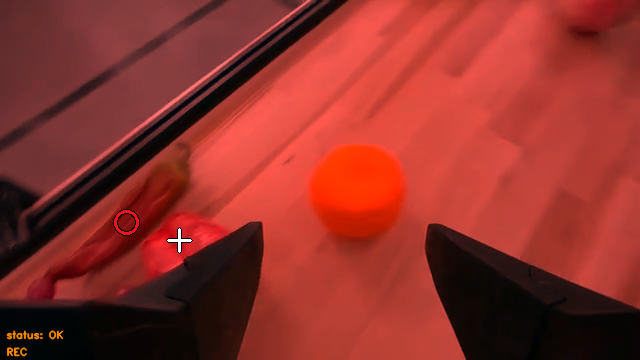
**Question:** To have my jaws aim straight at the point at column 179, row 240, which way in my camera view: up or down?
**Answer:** Down.

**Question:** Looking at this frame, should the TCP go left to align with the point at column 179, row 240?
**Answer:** yes

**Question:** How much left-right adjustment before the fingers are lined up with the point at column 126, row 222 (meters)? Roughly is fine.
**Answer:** Maybe 0.17 m to the left.

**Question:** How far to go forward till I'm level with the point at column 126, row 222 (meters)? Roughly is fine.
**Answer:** Looks like 0.14 m.

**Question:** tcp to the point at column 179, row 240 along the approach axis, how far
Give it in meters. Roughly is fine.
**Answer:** Estimated 0.11 m.

